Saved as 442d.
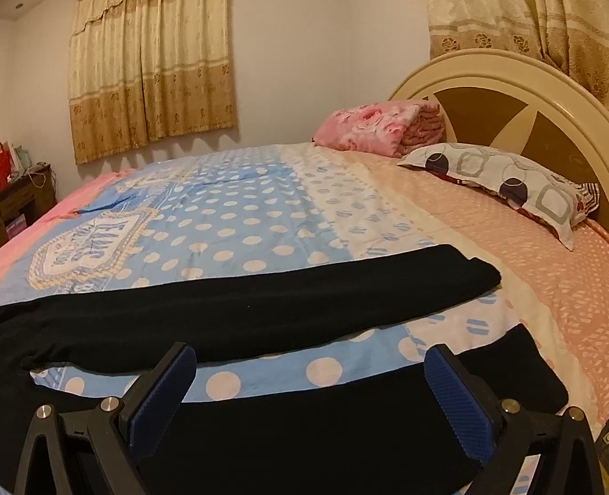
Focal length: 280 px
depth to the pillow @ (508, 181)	54.7 centimeters
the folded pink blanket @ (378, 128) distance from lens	105.6 centimeters
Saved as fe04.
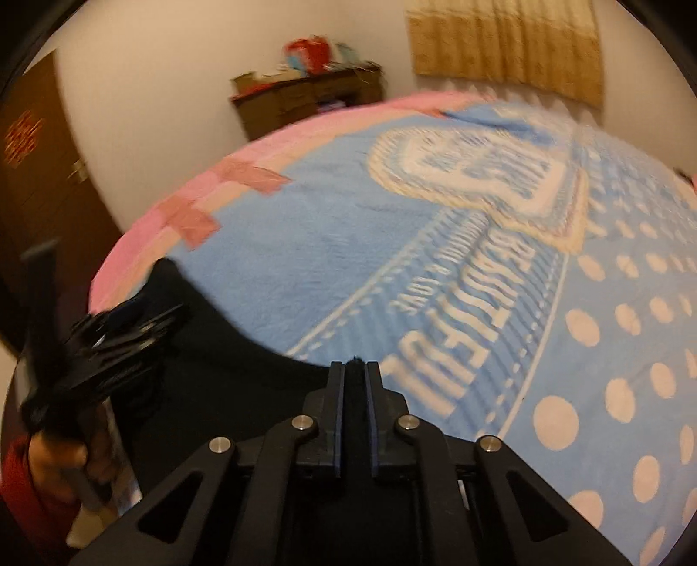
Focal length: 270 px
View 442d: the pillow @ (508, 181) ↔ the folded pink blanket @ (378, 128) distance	64.2 centimeters
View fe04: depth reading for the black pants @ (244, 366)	15.2 centimeters
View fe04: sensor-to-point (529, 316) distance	14.5 centimeters
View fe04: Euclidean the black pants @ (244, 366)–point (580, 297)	23.9 centimeters
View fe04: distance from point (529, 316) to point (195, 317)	24.0 centimeters
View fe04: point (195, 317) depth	18.4 centimeters
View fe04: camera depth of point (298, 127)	48.7 centimeters
